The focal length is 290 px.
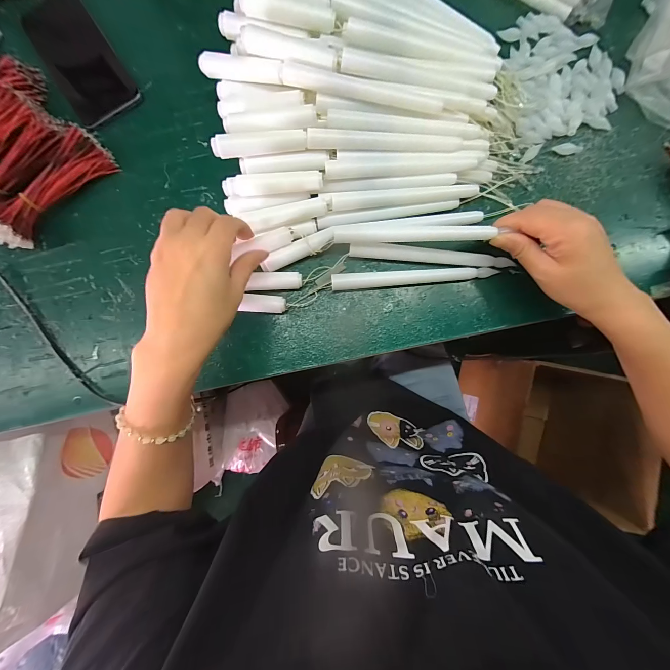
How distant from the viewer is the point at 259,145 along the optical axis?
0.27 m

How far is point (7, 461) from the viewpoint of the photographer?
0.35m

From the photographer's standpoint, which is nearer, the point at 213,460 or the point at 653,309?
the point at 653,309

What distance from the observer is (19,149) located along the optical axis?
29.4cm

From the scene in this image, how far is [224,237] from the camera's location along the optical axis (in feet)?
0.74

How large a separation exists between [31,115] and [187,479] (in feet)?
1.31

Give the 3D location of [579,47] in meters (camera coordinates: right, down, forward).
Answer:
(0.261, -0.307, 0.308)

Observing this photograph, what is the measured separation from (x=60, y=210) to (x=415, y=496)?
1.551 ft

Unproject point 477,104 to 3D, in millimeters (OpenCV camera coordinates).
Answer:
(136, -219, 273)

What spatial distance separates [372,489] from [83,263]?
387 millimetres

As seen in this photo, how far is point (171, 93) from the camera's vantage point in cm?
32.1

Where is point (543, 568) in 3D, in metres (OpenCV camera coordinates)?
(0.142, 0.158, 0.195)

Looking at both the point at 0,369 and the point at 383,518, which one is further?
the point at 0,369

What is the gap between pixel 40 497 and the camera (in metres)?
0.38

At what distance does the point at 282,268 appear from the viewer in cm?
31.2

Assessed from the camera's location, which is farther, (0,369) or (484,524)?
(0,369)

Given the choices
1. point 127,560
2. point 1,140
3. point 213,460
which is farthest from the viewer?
point 213,460

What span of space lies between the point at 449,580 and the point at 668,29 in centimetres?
51.1

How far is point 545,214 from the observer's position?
9.52 inches

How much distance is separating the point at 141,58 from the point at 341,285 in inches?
13.39

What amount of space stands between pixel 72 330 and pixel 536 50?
588 mm

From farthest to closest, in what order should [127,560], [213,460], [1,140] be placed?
1. [213,460]
2. [1,140]
3. [127,560]

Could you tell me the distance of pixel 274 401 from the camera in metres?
0.98
